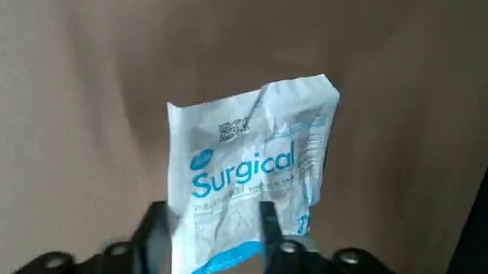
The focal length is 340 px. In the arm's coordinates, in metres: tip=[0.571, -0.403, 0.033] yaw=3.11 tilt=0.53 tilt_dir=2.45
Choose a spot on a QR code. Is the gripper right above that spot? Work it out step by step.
QR code: pixel (234, 129)
Spot straight below the gripper: (215, 215)
Gap right in the image ≈ 0.005 m
Gap up in the image ≈ 0.049 m
Image right, in the arm's axes = (cos(yaw), sin(yaw)) = (cos(3.11), sin(3.11)) = (-1.000, 0.032)
Image up, in the arm's axes = (-sin(yaw), cos(yaw)) = (-0.032, -1.000)
Move = gap right * image right + gap up * image up = 0.005 * (-1.000, 0.032) + 0.049 * (-0.032, -1.000) = (-0.007, -0.049) m
New position = tip + move = (0.571, -0.403) + (-0.007, -0.049) = (0.564, -0.452) m
Length of the move = sqrt((-0.007)^2 + (-0.049)^2) = 0.049 m
Lined up (within 0.02 m)? 0.049 >= 0.02, so no
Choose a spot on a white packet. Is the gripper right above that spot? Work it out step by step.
White packet: pixel (251, 174)
Spot straight below the gripper: (215, 215)
Gap right in the image ≈ 0.012 m
Gap up in the image ≈ 0.027 m
Image right, in the arm's axes = (cos(yaw), sin(yaw)) = (cos(3.11), sin(3.11)) = (-1.000, 0.032)
Image up, in the arm's axes = (-sin(yaw), cos(yaw)) = (-0.032, -1.000)
Move = gap right * image right + gap up * image up = 0.012 * (-1.000, 0.032) + 0.027 * (-0.032, -1.000) = (-0.013, -0.027) m
New position = tip + move = (0.571, -0.403) + (-0.013, -0.027) = (0.558, -0.430) m
Length of the move = sqrt((-0.013)^2 + (-0.027)^2) = 0.030 m
Lined up (within 0.02 m)? 0.030 >= 0.02, so no
